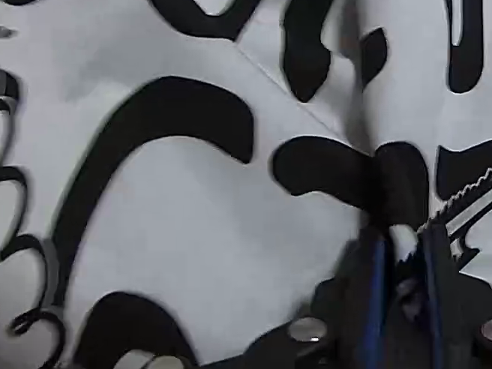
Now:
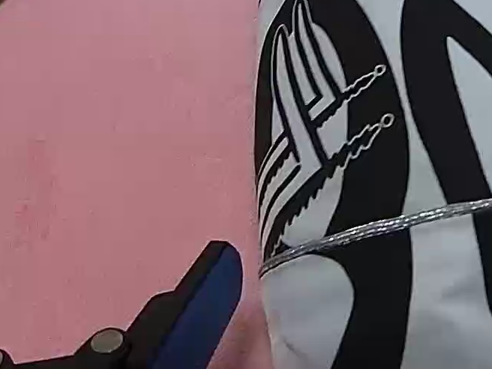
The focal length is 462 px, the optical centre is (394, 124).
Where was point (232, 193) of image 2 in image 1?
out of view
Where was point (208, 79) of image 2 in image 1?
out of view
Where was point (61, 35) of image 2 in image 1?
out of view
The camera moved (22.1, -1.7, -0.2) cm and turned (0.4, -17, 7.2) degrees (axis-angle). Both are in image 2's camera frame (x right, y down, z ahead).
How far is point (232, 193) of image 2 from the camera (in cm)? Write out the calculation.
Match in image 1: out of view, so can't triangulate
Depth ≈ 15.8 cm
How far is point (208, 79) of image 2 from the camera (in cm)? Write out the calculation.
Match in image 1: out of view, so can't triangulate
Depth ≈ 18.0 cm
